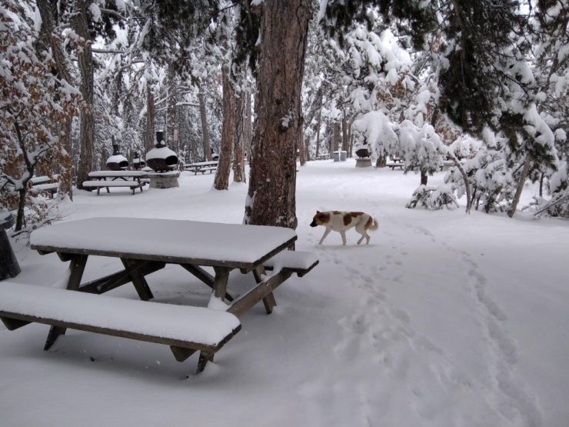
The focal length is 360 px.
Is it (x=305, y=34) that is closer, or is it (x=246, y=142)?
(x=305, y=34)

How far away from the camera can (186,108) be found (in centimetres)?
3466

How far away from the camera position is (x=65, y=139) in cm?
1105

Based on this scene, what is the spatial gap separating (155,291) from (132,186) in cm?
1007

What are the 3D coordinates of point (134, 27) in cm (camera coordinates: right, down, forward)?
(-635, -790, 1514)

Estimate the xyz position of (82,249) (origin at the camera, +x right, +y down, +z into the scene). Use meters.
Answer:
(-1.58, 0.28, 2.80)

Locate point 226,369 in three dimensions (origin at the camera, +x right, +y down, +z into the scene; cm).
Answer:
(-41, 111, 253)

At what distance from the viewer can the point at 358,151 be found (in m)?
23.0

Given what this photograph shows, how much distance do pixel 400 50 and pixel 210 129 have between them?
31984 mm

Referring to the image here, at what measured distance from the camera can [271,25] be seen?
12.6 feet

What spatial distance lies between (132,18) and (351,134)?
89.1 feet

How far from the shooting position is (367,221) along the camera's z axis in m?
6.04

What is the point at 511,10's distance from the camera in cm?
485

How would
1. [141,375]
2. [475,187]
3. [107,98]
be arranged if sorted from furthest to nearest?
[107,98], [475,187], [141,375]

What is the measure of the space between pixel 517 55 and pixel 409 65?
33.8ft

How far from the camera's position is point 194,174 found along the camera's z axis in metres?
22.3

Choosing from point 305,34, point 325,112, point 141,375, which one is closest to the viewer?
point 141,375

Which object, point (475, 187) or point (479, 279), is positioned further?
point (475, 187)

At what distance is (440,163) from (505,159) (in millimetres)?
1688

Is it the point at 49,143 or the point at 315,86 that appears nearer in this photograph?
the point at 49,143

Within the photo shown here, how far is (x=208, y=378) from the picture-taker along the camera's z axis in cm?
242

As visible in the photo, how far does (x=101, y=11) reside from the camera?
1140 centimetres

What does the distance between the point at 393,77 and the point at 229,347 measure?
13.0 metres
